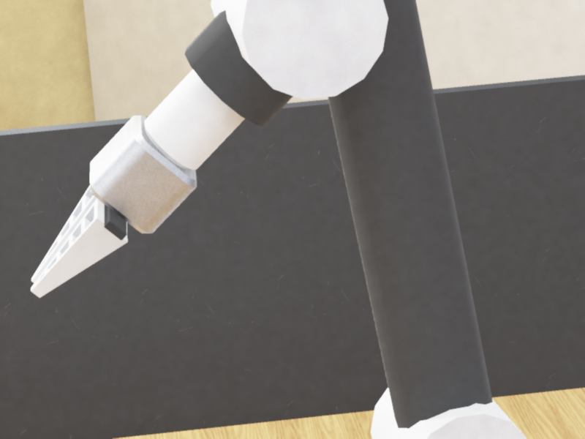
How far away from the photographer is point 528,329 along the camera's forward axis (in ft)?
7.378

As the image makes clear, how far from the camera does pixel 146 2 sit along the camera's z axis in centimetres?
582.9

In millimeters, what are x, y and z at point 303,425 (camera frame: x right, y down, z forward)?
(10, 204, 2076)

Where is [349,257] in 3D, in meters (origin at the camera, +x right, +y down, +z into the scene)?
(0.060, 0.040, 2.203)

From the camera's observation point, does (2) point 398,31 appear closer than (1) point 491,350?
Yes

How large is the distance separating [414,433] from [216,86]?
312 mm

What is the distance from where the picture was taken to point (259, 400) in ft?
7.344

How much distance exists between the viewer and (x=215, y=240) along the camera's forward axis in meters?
2.181

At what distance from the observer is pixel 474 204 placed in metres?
2.201

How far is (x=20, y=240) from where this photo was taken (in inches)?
84.98

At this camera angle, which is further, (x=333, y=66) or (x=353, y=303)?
(x=353, y=303)

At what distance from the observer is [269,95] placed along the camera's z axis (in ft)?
4.473

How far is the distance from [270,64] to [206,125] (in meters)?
0.075

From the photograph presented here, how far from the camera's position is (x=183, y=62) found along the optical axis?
5784 mm

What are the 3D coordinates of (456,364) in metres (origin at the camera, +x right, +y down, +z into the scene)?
(0.117, 0.103, 1.490)

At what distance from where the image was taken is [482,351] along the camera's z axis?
59.65 inches

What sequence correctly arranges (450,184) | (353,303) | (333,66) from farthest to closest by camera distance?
(353,303)
(450,184)
(333,66)

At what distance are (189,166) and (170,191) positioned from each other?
0.021m

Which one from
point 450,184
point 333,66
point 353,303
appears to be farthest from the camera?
point 353,303

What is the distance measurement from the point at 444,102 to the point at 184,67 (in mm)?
3660

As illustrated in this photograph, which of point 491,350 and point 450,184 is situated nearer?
point 450,184

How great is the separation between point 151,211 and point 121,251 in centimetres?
78.4

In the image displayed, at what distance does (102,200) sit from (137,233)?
30.73 inches
